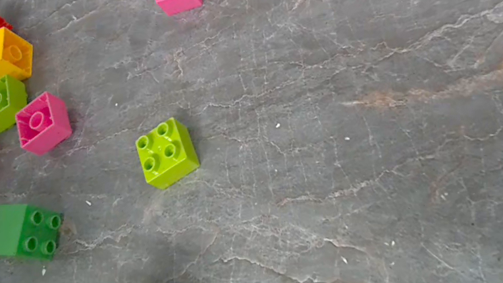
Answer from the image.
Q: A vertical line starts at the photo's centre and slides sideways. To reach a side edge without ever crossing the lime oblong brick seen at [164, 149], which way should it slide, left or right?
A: right
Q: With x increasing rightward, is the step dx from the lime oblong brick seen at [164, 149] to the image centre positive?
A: yes
